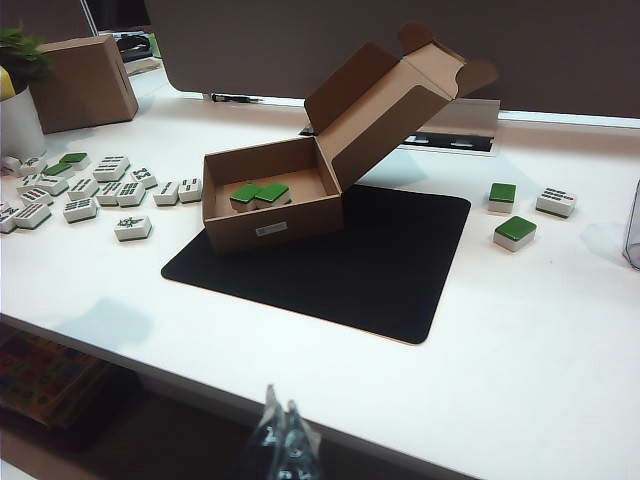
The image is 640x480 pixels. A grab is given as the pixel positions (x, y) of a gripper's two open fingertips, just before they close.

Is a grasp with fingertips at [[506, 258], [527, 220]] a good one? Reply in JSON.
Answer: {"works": true}

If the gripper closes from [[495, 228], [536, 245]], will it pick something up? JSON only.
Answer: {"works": true}

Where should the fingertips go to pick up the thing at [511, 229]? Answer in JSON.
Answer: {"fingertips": [[488, 247], [539, 228]]}

